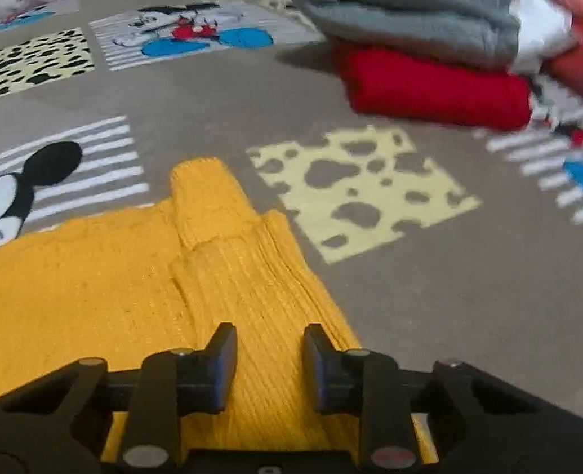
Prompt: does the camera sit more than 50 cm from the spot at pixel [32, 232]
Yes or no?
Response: No.

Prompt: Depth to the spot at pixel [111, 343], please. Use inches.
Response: Approximately 7.1 in.

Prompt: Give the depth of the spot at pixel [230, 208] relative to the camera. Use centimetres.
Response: Approximately 23.4 cm.

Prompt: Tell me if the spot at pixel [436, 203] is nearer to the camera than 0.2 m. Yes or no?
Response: No.

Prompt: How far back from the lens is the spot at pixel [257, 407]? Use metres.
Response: Approximately 0.146 m.

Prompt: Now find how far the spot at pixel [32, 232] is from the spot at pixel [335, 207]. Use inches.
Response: Approximately 8.3 in.

